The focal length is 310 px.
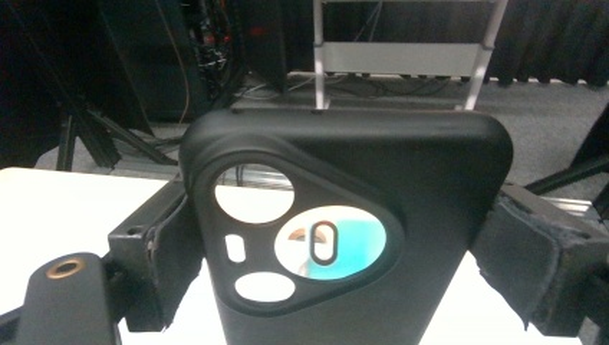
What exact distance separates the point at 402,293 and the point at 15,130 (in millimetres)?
1562

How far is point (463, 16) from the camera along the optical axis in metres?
1.63

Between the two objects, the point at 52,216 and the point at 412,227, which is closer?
the point at 412,227

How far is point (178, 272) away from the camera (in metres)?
0.08

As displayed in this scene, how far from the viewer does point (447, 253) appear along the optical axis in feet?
0.28

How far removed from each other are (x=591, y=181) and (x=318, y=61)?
1.27m

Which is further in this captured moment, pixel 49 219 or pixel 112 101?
pixel 112 101

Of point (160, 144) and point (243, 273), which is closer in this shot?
point (243, 273)

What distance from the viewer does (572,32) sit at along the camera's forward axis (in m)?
1.69

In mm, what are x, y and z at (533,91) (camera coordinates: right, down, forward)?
(1367, -479, 1843)

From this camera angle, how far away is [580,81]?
6.117ft

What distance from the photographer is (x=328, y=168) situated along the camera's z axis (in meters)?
0.07

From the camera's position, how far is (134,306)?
7.1cm

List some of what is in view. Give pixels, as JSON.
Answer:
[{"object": "black phone case", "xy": [345, 230]}]

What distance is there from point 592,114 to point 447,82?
2.425 ft

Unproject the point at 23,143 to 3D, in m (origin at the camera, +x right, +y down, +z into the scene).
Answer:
(-1.087, -0.112, 1.203)

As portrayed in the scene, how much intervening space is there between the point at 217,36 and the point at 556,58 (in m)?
1.95

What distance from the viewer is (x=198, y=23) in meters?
1.70
